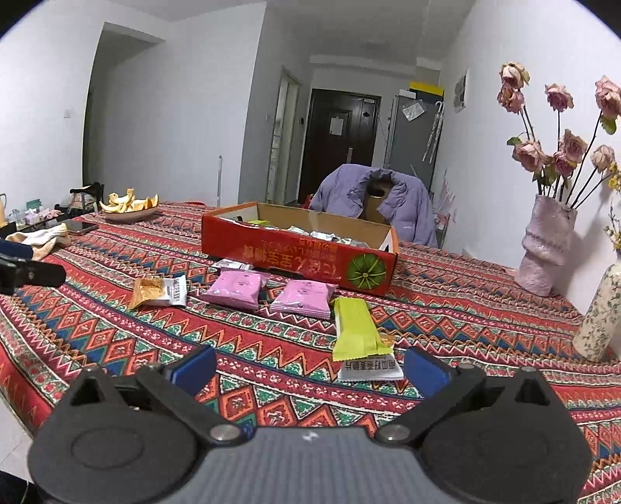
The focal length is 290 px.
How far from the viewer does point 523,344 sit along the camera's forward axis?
1.131 ft

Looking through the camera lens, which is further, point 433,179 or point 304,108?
point 304,108

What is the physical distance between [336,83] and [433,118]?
2.30 m

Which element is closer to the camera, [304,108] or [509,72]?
[509,72]

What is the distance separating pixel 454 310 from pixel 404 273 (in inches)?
5.75

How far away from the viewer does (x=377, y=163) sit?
444.2 centimetres

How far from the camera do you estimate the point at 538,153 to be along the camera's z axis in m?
0.39

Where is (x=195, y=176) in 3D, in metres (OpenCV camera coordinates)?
(-1.303, -1.161, 2.894)

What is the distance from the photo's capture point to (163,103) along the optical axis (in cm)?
259.6

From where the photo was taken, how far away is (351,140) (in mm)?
4388

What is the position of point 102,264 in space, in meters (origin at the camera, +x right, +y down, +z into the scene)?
(-0.365, -0.027, 0.406)

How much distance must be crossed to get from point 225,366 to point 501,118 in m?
1.59

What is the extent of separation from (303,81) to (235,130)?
80.68 inches

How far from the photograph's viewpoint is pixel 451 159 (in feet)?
6.74

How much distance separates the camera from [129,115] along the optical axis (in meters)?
2.72

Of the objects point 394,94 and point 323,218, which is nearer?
point 323,218

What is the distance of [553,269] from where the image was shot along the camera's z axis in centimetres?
51.7

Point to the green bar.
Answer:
(359,330)
